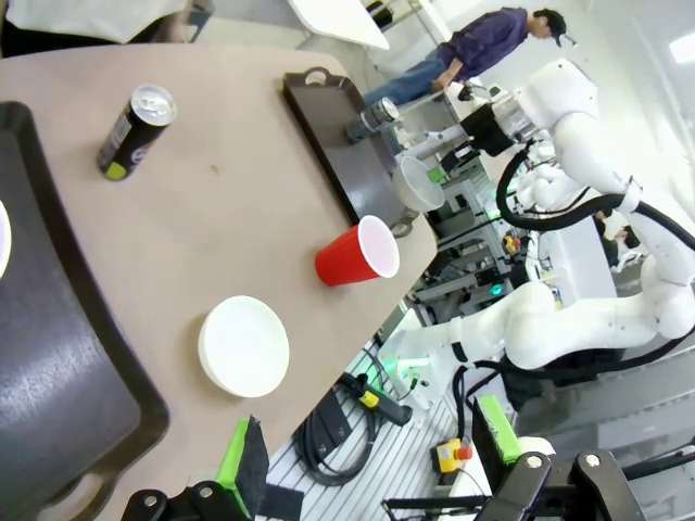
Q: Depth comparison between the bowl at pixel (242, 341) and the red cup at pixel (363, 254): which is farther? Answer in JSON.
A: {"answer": "red cup"}
